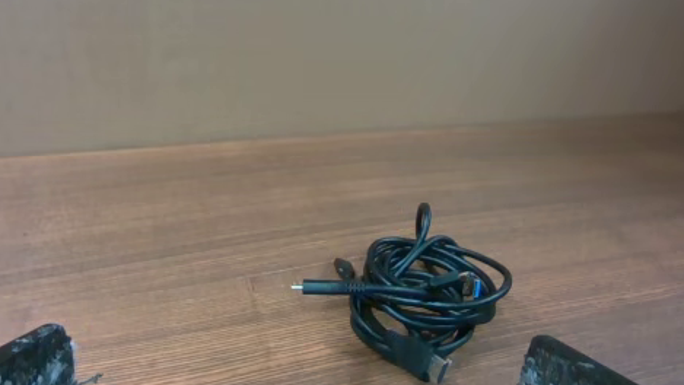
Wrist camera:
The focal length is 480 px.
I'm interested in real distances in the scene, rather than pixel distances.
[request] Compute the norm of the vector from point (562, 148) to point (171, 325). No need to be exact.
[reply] ~587 mm.
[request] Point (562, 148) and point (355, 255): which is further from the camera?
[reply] Point (562, 148).
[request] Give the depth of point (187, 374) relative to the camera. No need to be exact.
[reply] ~298 mm.
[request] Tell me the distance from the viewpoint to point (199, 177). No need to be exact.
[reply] ~527 mm.
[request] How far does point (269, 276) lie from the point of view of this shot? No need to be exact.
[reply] ~389 mm.
